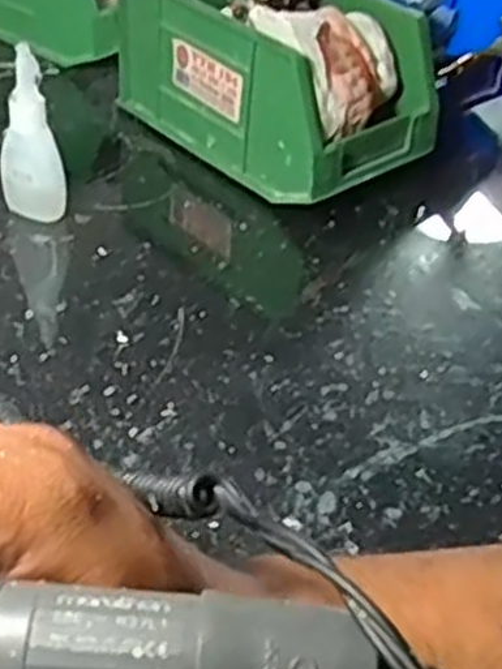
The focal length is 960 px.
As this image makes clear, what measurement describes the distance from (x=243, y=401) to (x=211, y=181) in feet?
0.61

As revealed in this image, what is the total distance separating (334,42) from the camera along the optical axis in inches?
19.70

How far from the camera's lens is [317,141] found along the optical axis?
0.48 meters

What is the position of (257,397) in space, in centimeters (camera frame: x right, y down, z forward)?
(0.3, 2.6, 40.3)

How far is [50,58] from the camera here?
0.64 m

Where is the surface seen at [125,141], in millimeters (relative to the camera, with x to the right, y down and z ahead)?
(-73, -113, 567)

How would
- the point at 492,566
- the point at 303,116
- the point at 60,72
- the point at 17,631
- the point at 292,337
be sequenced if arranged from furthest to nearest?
the point at 60,72 → the point at 303,116 → the point at 292,337 → the point at 492,566 → the point at 17,631

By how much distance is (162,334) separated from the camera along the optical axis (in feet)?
1.41

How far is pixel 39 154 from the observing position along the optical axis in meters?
0.47

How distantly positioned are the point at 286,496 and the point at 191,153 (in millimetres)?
260

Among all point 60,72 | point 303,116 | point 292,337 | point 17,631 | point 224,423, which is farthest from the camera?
point 60,72

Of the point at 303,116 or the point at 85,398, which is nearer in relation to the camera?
the point at 85,398

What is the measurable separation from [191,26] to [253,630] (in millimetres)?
405

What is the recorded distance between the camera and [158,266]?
470mm

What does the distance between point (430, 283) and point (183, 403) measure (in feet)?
0.49

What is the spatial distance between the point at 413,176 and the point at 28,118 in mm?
214

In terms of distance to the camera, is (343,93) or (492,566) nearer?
(492,566)

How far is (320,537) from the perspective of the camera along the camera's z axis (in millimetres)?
350

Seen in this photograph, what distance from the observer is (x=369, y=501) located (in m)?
0.36

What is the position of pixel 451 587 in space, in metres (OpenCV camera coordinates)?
(0.053, 0.067, 0.255)

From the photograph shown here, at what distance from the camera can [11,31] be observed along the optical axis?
2.131 ft

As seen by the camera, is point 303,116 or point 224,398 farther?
point 303,116

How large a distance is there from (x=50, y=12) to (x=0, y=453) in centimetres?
48.7
